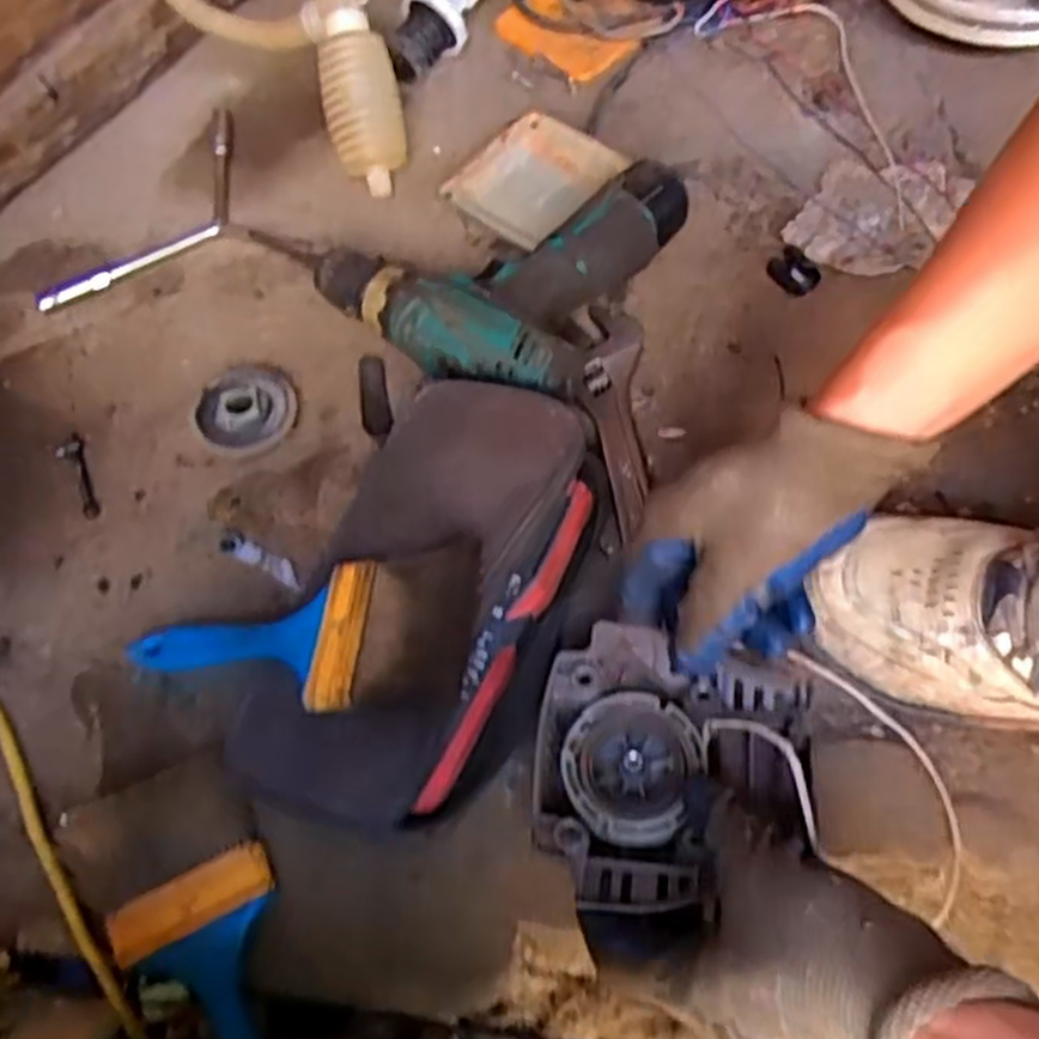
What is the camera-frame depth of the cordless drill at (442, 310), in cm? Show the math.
Opposite edges: (250, 239), (662, 165)
Actual span across the line of sight ~ 27.4 cm
Span in pixels = sqrt((662 - 250)**2 + (239 - 165)**2) = 419 px
Focal length ~ 910 px
Depth = focal length * actual span / span in pixels = 910 * 27.4 / 419 = 59.5 cm
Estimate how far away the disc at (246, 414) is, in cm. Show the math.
Opposite edges: (194, 410), (299, 410)
Actual span across the line of sight ~ 6.4 cm
Span in pixels = 299 - 194 = 105 px
Depth = focal length * actual span / span in pixels = 910 * 6.4 / 105 = 55.5 cm
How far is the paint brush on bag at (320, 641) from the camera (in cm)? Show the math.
Opposite edges: (131, 664), (475, 602)
Actual span across the line of sight ~ 17.2 cm
Span in pixels = sqrt((475 - 131)**2 + (664 - 602)**2) = 350 px
Depth = focal length * actual span / span in pixels = 910 * 17.2 / 350 = 44.7 cm
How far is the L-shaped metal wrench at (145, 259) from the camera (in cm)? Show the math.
Opposite edges: (232, 116), (41, 313)
Actual span across the line of sight ~ 19.5 cm
Span in pixels = sqrt((232 - 41)**2 + (313 - 116)**2) = 274 px
Depth = focal length * actual span / span in pixels = 910 * 19.5 / 274 = 64.8 cm
